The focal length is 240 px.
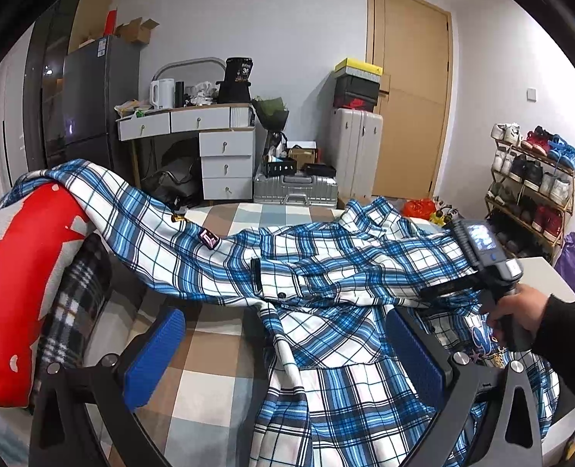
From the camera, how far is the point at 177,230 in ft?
0.86

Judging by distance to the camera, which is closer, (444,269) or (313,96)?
(444,269)

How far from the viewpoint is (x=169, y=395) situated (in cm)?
18.3

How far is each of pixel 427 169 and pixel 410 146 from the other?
0.28 metres

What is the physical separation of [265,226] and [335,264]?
18.4 cm

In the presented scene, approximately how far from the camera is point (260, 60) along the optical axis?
1302mm

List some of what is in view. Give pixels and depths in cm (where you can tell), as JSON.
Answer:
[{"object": "plaid shirt", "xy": [323, 271], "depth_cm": 36.7}, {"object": "bed", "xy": [223, 368], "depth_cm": 22.3}, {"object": "red pillow", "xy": [19, 271]}]

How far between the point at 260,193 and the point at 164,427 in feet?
3.65

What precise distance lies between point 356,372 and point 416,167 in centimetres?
194.7

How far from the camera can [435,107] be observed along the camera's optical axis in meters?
1.45

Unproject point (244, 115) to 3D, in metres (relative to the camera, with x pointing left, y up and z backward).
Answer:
(0.241, 0.672, -1.205)

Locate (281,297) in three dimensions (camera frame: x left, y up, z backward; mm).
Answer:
(7, -85, -307)

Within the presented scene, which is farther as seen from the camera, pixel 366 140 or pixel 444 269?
pixel 366 140

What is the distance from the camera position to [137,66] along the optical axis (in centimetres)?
113.8

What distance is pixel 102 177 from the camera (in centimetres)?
18.2

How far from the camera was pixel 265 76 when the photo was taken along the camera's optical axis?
1.37 meters

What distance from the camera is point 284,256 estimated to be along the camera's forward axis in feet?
1.35
